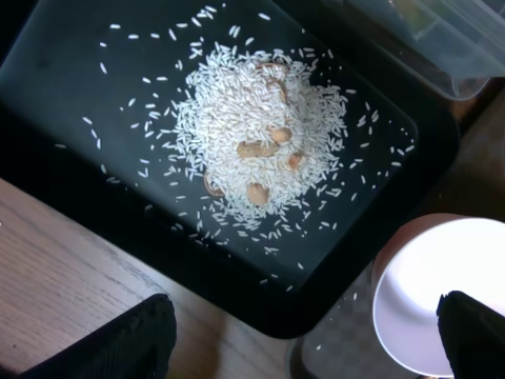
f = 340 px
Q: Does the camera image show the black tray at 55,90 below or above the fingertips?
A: above
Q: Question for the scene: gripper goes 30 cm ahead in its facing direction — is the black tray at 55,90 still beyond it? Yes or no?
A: no
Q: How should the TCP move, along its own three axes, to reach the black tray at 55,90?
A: left: 16.0 cm, up: 3.4 cm, forward: 15.3 cm
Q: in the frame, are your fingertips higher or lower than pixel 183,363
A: higher
